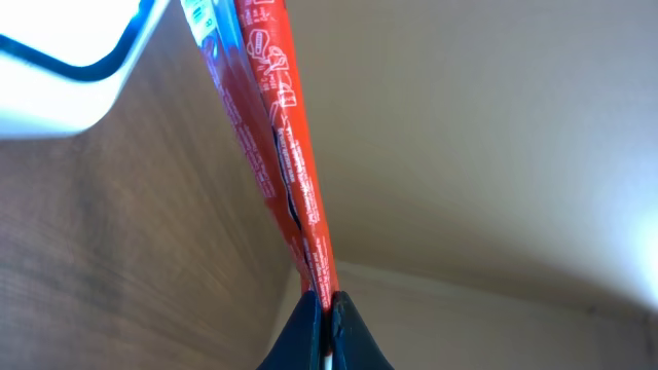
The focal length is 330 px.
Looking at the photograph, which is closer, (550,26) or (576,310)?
(550,26)

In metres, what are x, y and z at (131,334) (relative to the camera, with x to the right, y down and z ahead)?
(-0.147, 0.113, 0.249)

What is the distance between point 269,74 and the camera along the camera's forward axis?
0.221ft

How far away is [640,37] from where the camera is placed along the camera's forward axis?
22.7 centimetres

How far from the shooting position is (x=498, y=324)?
668 mm

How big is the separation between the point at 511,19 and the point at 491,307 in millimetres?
619

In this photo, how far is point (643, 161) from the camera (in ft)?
1.05

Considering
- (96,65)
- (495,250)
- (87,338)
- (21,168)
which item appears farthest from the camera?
(495,250)

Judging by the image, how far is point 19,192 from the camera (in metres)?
0.15

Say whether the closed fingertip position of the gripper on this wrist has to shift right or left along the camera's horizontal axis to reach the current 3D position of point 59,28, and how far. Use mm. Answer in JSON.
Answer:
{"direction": "left", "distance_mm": 78}

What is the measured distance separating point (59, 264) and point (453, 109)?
0.32 metres

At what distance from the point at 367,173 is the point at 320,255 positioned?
364mm

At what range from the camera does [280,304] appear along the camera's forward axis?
2.339ft

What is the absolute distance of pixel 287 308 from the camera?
0.76 m

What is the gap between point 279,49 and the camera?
6.7 centimetres

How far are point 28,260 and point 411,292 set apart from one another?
0.67m

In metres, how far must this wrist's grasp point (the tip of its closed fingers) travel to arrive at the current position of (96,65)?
0.11

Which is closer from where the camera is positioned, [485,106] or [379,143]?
[485,106]

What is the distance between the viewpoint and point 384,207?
50.1cm

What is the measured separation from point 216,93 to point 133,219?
13.5 cm

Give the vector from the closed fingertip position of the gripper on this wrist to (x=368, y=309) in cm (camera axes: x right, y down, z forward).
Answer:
(9.1, 23.1, 61.0)

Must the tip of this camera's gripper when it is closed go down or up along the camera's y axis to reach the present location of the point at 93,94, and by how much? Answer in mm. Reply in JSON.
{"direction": "up", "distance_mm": 66}

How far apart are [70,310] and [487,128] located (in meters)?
0.36

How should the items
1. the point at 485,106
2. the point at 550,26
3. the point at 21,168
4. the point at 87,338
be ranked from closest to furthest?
the point at 21,168, the point at 87,338, the point at 550,26, the point at 485,106

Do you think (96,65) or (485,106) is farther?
(485,106)

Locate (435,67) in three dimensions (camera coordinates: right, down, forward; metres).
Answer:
(0.094, -0.100, 0.284)

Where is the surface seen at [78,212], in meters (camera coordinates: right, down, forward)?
(-0.138, 0.016, 0.185)
